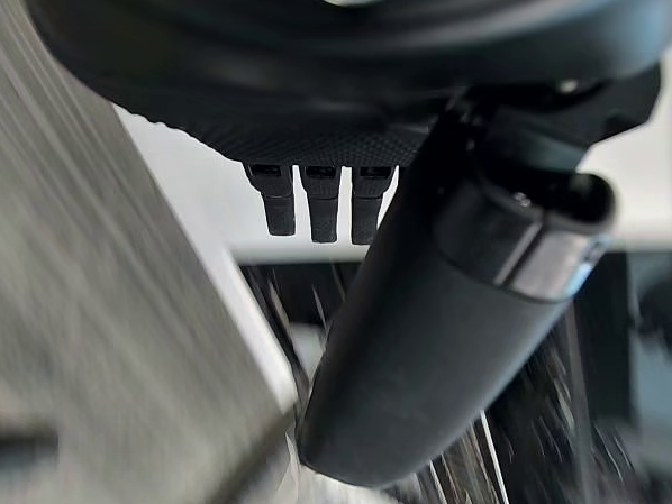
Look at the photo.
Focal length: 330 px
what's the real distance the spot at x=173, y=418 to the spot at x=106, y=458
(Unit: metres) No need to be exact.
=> I'd say 0.12 metres.
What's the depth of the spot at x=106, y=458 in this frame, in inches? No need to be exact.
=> The depth is 22 inches.
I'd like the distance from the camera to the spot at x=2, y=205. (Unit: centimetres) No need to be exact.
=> It's about 49 centimetres away.
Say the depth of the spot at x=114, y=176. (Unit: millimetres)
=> I'd estimate 599 millimetres.
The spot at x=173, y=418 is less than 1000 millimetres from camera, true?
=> Yes
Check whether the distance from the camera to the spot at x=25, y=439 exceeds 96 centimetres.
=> No
